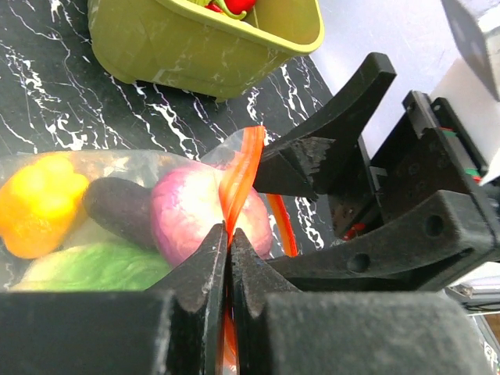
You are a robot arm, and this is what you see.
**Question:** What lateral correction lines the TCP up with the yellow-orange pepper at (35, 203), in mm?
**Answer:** left by 152

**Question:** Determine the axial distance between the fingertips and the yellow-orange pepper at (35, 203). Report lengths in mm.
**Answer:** 77

